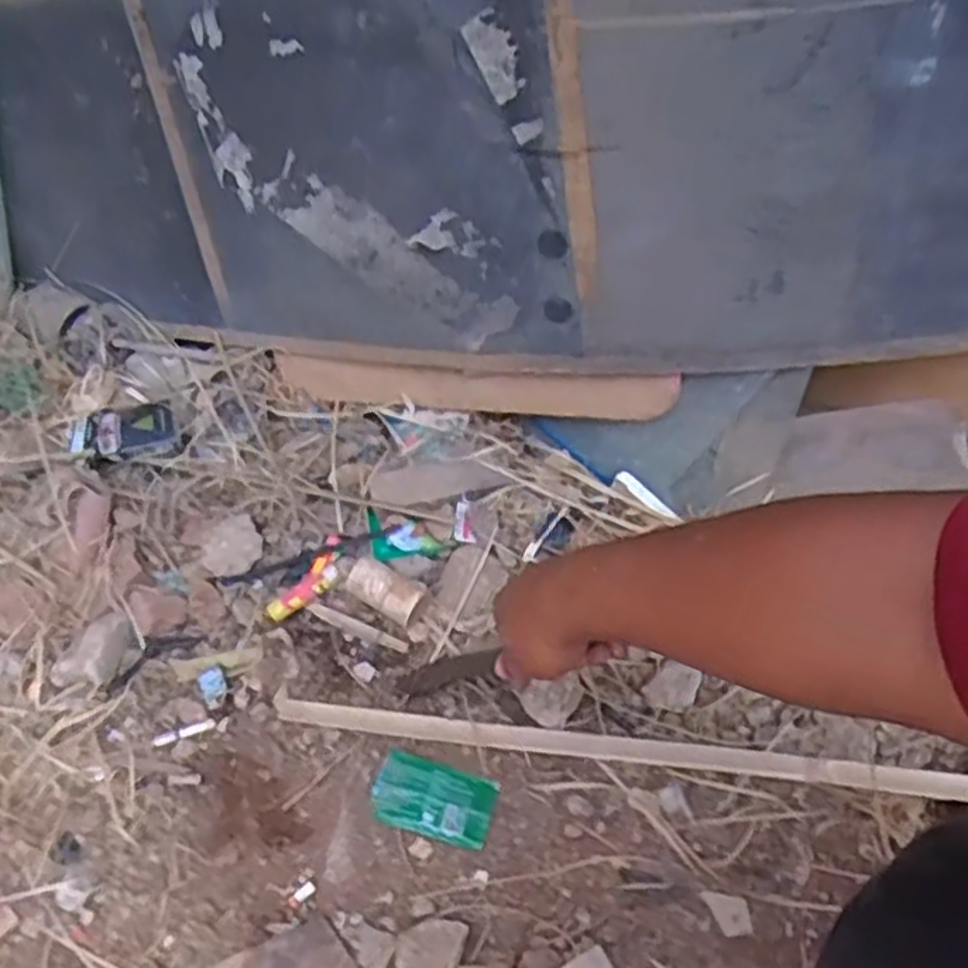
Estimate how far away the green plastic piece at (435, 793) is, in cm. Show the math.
Endpoints: (373, 780), (493, 818)
Actual span ~ 10.1 cm
Span in pixels = sqrt((493 - 373)**2 + (818 - 780)**2) = 126 px
Focal length ~ 890 px
Distance = focal length * actual span / span in pixels = 890 * 10.1 / 126 = 71.3 cm
